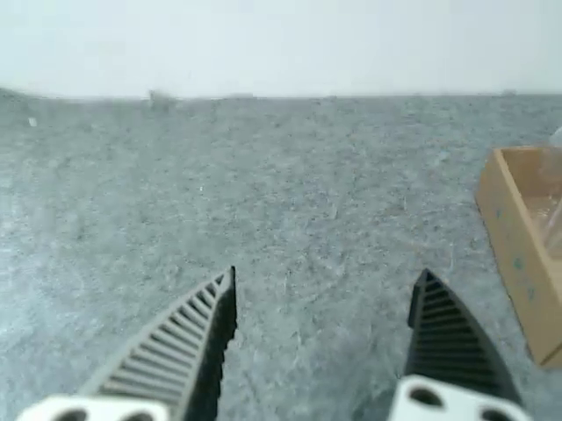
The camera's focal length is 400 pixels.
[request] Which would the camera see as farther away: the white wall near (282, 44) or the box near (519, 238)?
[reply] the white wall
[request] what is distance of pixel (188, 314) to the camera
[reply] 10.2 cm
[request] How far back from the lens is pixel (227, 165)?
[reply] 36.7 cm
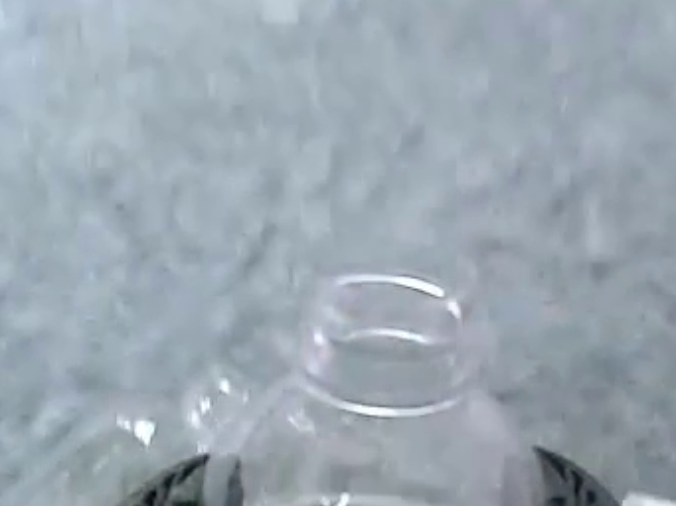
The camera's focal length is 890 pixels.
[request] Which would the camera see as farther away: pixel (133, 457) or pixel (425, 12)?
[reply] pixel (425, 12)
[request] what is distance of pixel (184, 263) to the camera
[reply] 27.8 cm
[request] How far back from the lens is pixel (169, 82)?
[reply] 31.7 cm
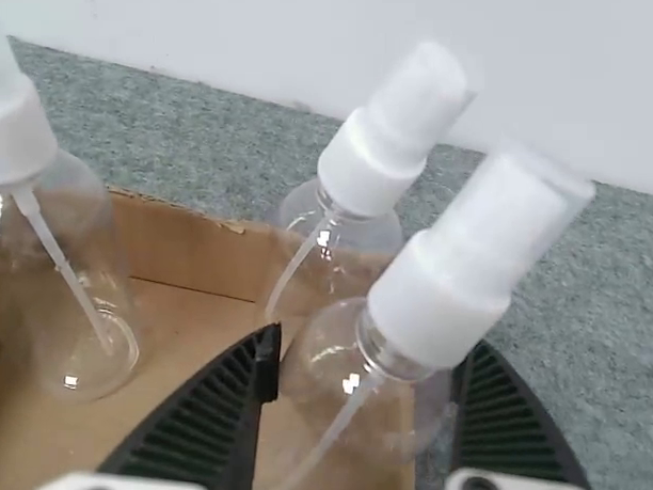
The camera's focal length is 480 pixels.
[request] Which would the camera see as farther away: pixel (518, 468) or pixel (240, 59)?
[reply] pixel (240, 59)
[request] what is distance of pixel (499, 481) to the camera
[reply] 7.4 cm
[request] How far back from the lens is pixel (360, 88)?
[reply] 40.0 cm
